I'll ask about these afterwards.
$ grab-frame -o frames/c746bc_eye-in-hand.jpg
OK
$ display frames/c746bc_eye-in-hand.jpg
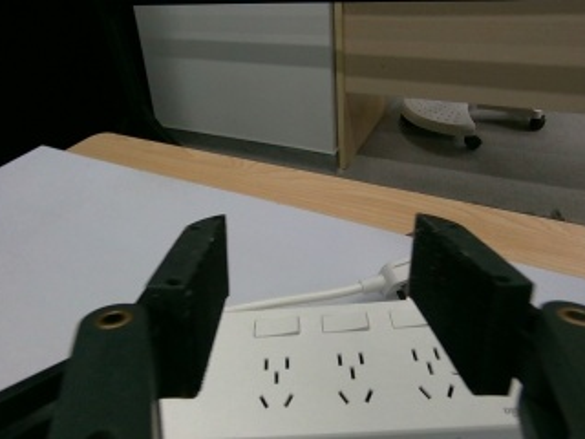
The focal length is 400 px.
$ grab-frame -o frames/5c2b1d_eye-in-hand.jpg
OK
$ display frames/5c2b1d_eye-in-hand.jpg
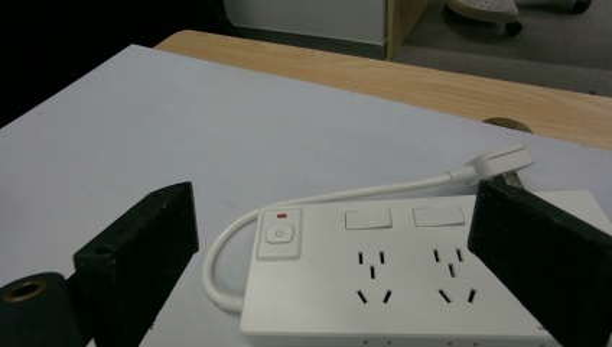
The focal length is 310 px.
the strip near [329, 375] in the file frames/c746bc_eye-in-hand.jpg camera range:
23cm
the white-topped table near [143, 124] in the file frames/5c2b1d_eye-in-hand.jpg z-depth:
36cm
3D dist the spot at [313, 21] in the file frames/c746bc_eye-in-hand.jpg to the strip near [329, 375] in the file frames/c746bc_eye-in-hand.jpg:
134cm
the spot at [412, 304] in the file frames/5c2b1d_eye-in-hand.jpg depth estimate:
17cm
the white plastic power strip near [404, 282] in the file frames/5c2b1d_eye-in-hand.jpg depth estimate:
17cm
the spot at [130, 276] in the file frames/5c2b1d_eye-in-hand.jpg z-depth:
6cm
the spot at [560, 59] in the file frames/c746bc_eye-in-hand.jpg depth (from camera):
113cm
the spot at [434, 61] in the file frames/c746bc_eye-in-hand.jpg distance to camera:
127cm
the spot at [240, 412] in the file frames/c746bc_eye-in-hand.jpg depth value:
21cm
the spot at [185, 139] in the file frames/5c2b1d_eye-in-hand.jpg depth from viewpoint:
33cm
